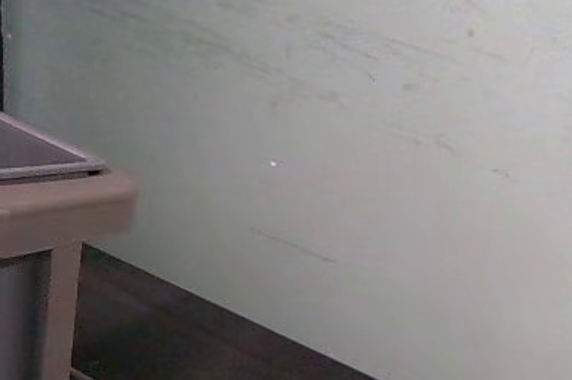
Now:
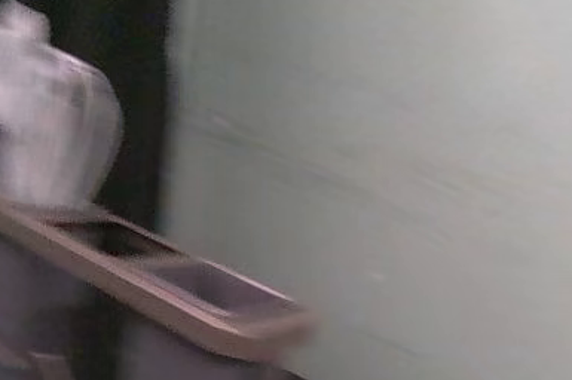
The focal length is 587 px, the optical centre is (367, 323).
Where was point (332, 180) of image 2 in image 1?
[214, 43]
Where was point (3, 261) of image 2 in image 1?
out of view
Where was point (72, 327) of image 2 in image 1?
out of view
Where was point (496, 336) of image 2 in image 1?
[412, 235]
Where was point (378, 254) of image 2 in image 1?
[273, 138]
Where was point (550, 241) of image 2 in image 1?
[474, 123]
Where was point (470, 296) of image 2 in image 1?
[382, 188]
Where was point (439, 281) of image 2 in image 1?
[346, 171]
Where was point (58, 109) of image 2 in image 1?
out of view
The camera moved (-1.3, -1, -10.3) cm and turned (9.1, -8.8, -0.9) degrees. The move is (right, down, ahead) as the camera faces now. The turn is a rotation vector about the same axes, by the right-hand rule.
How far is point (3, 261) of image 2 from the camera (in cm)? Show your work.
Match in image 1: out of view, so can't triangulate
Estimated depth ~ 32.4 cm
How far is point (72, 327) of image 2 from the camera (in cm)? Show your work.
Match in image 1: out of view, so can't triangulate
Estimated depth ~ 36.1 cm
